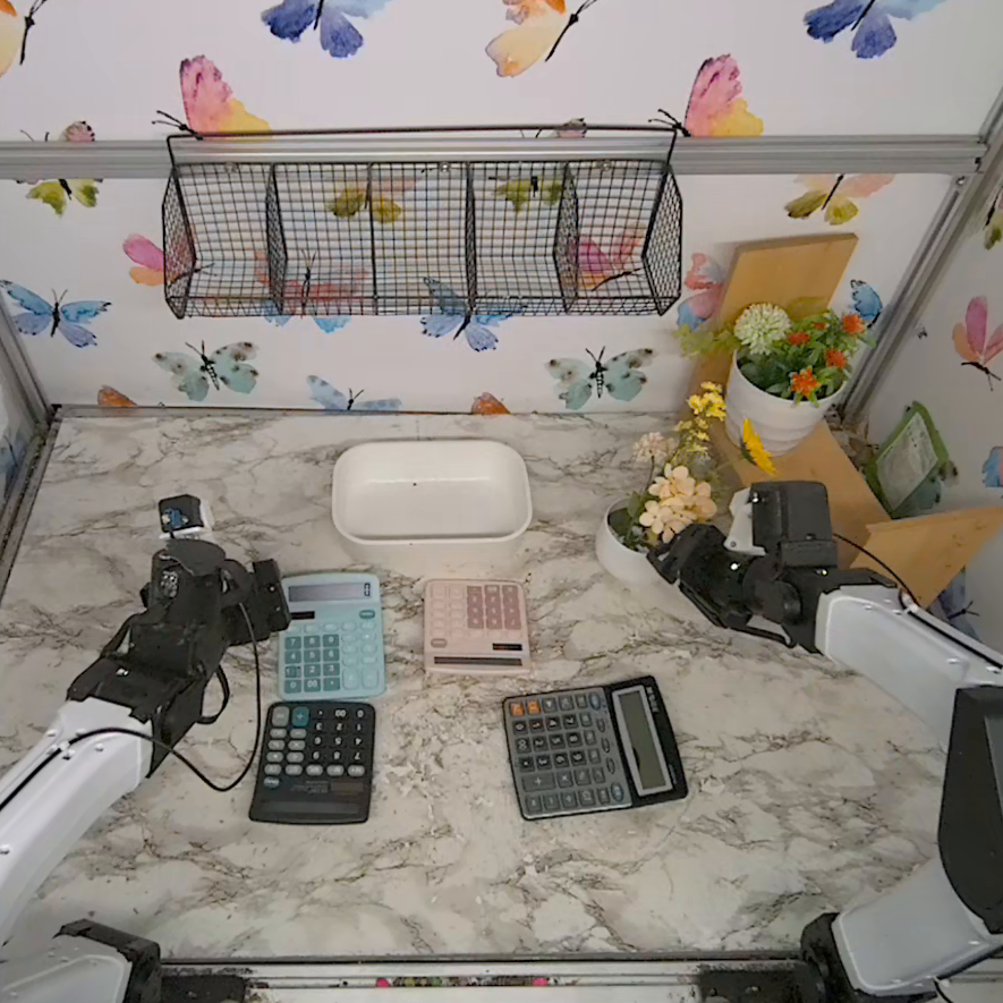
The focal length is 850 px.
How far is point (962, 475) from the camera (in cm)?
103.4
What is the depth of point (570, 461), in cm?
118.0
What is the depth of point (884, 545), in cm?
84.5
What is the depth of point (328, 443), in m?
1.200
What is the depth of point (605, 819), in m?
0.873
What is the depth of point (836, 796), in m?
0.887
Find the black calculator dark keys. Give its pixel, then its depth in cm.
(312, 762), 88.2 cm
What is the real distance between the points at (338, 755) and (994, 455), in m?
0.815
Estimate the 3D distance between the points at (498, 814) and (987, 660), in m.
0.490
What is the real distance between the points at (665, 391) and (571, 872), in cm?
67.6
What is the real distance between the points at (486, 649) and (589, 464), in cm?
34.4
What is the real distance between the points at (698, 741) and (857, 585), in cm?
32.2
